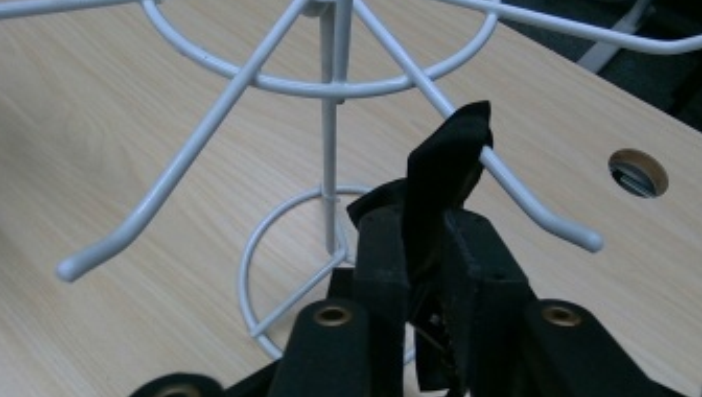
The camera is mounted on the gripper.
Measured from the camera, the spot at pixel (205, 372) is 26.4 centimeters away.
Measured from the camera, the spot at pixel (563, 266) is 30.7 centimeters away.
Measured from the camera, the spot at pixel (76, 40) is 41.3 centimeters away.
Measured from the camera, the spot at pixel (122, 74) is 39.2 centimeters away.
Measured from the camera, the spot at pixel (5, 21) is 42.2 centimeters away.
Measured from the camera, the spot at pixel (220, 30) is 42.4 centimeters away.
